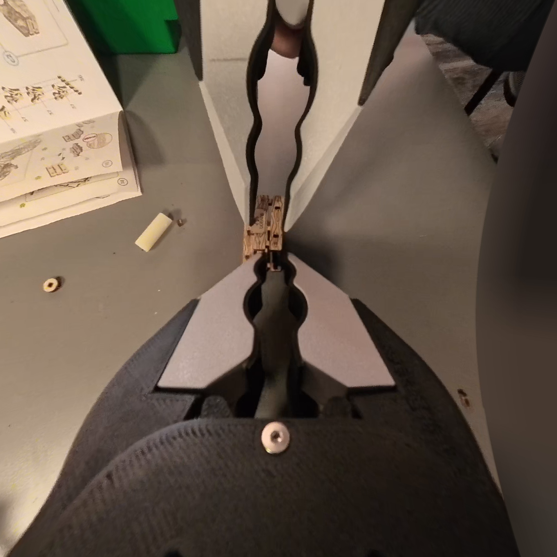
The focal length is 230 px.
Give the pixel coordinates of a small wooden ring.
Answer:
[52,284]

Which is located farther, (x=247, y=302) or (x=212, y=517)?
(x=247, y=302)

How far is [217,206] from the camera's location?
0.562ft

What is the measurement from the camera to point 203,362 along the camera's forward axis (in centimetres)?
7.0

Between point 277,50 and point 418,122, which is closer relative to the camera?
point 277,50

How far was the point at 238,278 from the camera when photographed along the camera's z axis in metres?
0.108

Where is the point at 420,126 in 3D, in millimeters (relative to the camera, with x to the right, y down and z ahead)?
(115, -123, 189)

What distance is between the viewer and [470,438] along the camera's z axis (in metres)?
0.054

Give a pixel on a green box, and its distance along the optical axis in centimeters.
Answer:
(135, 27), 19.8 centimeters

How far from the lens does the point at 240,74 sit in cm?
9.4

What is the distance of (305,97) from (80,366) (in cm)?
25.9

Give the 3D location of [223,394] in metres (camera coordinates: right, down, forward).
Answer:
(-0.015, 0.032, 0.065)

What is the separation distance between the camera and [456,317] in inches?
5.70

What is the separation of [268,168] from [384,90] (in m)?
0.126

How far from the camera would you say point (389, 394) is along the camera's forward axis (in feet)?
0.206

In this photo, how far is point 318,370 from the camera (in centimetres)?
6.8

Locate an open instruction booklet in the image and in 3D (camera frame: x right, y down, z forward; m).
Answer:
[54, 144], at (-0.164, -0.097, 0.170)

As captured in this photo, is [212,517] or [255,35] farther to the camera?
[255,35]

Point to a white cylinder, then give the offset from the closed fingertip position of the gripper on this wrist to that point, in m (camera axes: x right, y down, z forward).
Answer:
[153, 232], offset (-0.084, -0.016, 0.005)

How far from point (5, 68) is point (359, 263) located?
0.932ft

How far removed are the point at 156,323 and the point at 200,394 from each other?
0.334ft

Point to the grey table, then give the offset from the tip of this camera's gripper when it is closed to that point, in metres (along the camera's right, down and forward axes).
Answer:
(392,241), offset (0.078, -0.010, 0.008)
